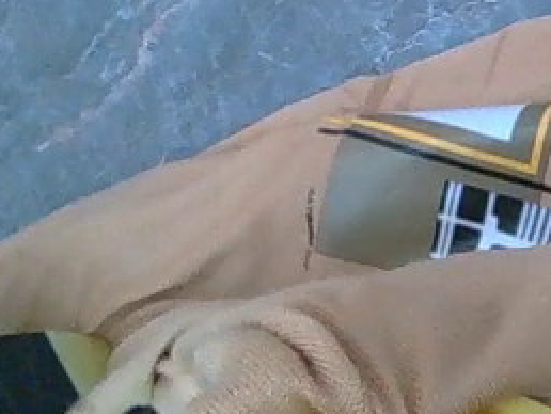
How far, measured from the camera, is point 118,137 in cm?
47.9

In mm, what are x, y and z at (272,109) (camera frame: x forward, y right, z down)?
(410, -1, -47)

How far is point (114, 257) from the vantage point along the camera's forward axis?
1.366 feet

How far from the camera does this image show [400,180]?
0.321 m

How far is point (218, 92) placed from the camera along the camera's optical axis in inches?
17.00

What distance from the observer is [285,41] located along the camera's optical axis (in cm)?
40.6

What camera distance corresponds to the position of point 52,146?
51.6cm

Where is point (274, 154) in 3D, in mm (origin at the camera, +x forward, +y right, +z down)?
(375, 0, -23)

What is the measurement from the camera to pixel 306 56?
39.6cm

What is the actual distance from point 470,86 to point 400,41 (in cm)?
4.8

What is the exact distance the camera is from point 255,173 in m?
0.378

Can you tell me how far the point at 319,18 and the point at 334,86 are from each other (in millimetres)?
36

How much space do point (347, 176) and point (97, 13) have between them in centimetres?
22.8

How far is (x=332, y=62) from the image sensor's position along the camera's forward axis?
38.7 centimetres

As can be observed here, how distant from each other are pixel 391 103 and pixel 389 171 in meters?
0.042

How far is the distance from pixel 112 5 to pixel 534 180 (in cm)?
29.3

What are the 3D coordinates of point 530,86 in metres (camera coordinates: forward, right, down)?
(0.311, 0.098, -0.046)

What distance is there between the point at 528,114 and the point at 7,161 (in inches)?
13.98
